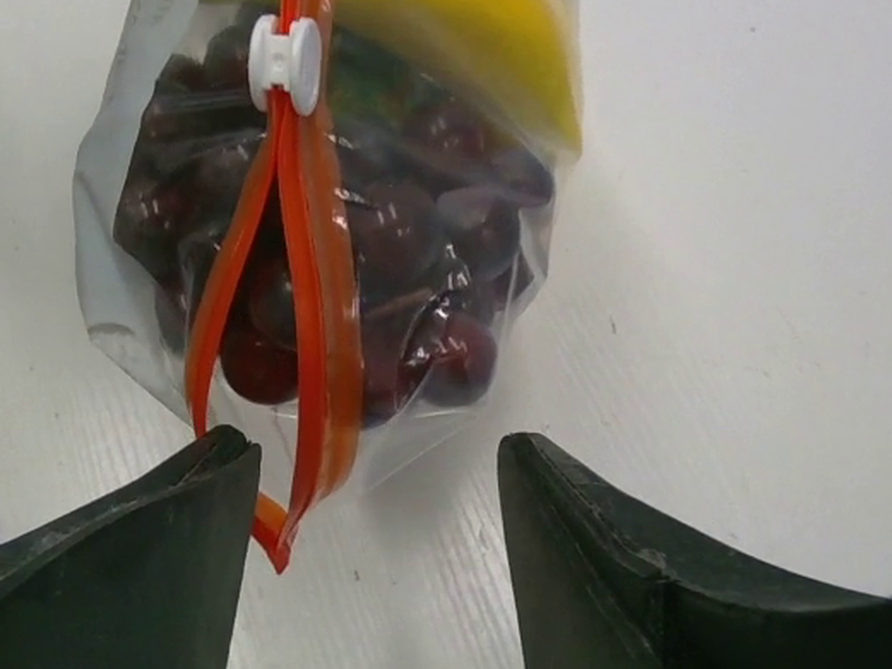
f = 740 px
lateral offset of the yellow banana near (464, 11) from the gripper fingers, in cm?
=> right 1.9 cm
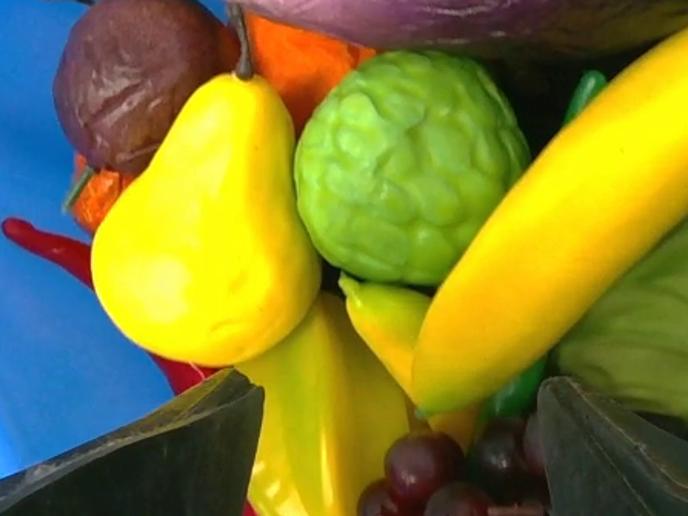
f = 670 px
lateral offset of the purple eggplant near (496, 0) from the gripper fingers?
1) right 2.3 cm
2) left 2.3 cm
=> 1) right 2.3 cm
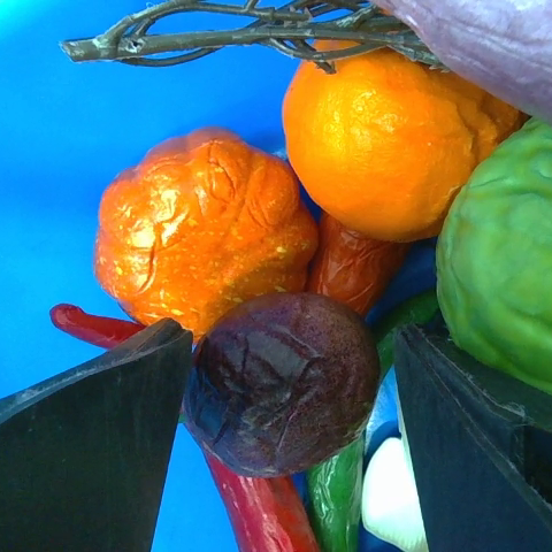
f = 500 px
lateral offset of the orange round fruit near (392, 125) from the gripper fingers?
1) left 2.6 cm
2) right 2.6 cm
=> 2) right 2.6 cm
